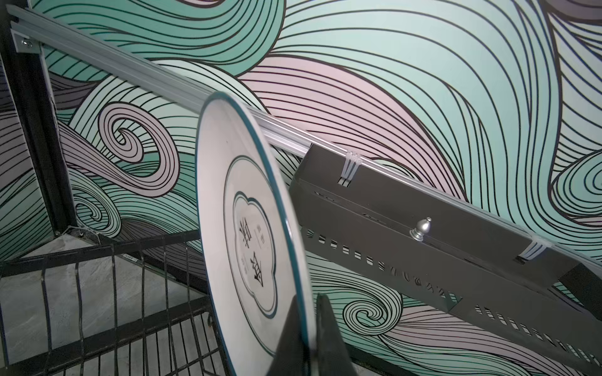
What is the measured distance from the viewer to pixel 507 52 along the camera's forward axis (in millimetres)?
238

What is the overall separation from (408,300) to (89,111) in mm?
686

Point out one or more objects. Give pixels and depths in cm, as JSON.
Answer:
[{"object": "white teal-edged plate", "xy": [235, 211], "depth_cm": 17.7}]

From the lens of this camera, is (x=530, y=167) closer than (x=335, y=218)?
No

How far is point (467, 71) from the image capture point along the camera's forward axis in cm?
25.2

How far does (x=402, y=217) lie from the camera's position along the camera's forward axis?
0.305 meters

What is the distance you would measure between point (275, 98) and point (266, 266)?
236mm

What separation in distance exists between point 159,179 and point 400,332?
1.930ft

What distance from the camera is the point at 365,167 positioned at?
0.288 metres

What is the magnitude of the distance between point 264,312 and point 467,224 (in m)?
0.285

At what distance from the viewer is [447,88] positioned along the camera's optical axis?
0.264m

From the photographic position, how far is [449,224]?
0.294 metres

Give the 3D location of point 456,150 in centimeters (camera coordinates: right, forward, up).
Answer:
(20.6, 29.1, 4.5)

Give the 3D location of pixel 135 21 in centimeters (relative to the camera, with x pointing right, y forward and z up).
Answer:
(-24.6, 30.2, 22.0)

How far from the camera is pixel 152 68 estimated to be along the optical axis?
0.309 metres

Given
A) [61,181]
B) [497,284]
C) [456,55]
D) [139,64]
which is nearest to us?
[497,284]

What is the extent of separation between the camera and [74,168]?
448 millimetres

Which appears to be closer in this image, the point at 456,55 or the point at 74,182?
the point at 456,55
